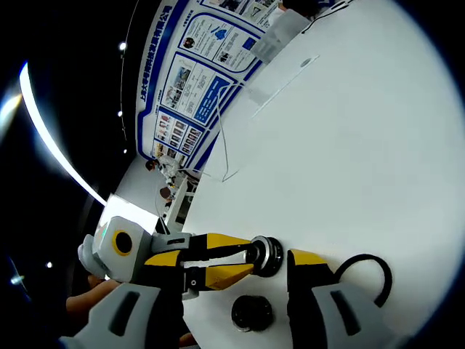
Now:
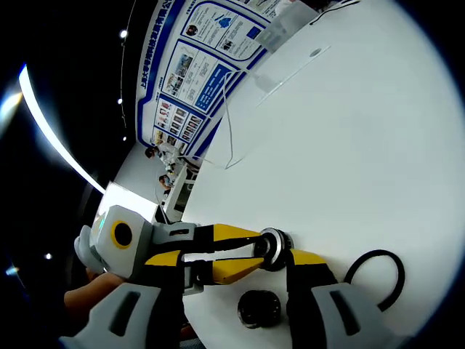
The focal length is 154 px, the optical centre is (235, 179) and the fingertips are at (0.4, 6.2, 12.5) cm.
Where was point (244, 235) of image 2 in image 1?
[235, 242]
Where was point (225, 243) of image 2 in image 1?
[218, 251]
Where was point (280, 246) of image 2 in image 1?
[268, 252]
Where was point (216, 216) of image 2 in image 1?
[213, 227]
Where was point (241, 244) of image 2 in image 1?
[233, 252]
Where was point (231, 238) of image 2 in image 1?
[223, 246]
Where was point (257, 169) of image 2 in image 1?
[250, 181]
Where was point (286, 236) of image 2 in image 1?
[275, 243]
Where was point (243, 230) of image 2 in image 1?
[235, 239]
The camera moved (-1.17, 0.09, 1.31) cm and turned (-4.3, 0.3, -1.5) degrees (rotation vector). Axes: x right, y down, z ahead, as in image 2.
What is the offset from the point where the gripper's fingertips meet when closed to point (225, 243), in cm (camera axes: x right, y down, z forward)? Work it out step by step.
In image 1: (218, 251)
Lens distortion: small
Corrected for the turn = (218, 251) rotated by (4.3, -0.3, 1.5) degrees = (216, 237)
Disparity in x = 216 - 225 = -9 px, too small to triangulate
Depth by eye ≈ 14.3 cm
Right of the camera ≈ -1.0 cm
Down from the camera ≈ 6.4 cm
From the fingertips = (right, down, depth) - fingertips = (-1.0, 6.4, 14.3) - (0.4, 6.2, 12.5) = (-1.4, 0.2, 1.8) cm
If I closed now, would that point be between the fingertips? no
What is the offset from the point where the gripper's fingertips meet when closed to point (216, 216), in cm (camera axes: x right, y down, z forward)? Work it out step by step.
In image 1: (213, 227)
Lens distortion: small
Corrected for the turn = (213, 227) rotated by (4.3, -0.3, 1.5) degrees = (212, 214)
Disparity in x = 212 - 216 = -4 px, too small to triangulate
Depth by eye ≈ 32.4 cm
Right of the camera ≈ -4.2 cm
Down from the camera ≈ 7.9 cm
From the fingertips = (right, down, depth) - fingertips = (-4.2, 7.9, 32.4) - (0.4, 6.2, 12.5) = (-4.6, 1.7, 19.9) cm
If I closed now, would that point be between the fingertips? no
